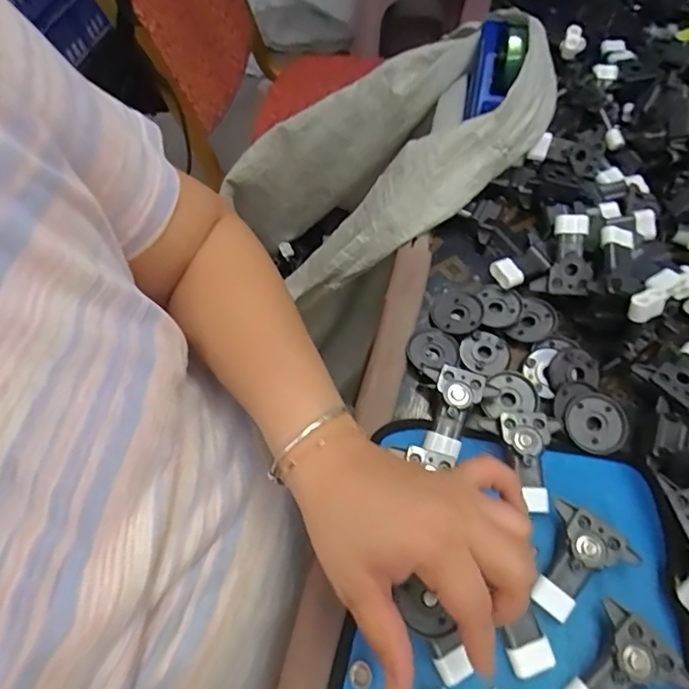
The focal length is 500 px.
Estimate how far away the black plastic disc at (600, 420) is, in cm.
35.9
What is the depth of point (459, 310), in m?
0.405
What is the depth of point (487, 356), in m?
0.390
